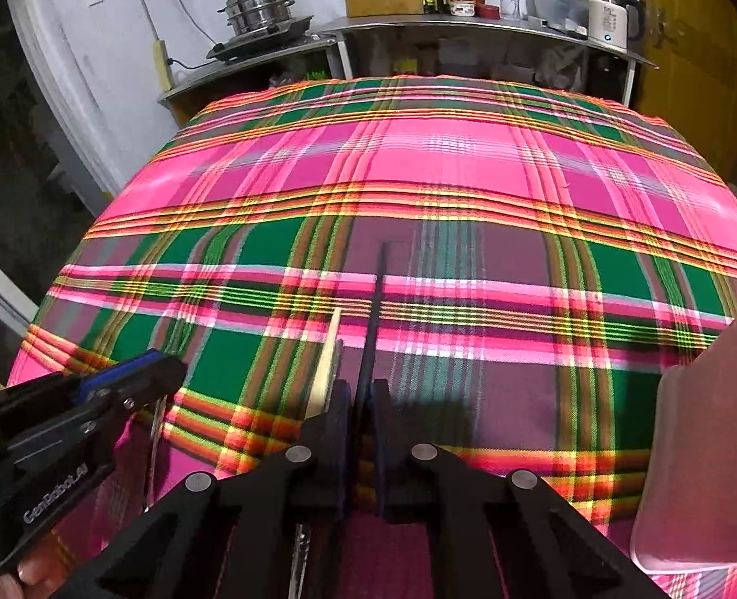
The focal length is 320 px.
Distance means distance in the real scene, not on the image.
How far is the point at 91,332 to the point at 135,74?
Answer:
It's about 47.2 inches.
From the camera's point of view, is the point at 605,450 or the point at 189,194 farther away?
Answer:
The point at 189,194 is the farther one.
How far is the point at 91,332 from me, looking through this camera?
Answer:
Roughly 6.8 inches.
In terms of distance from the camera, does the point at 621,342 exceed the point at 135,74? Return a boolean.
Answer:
False
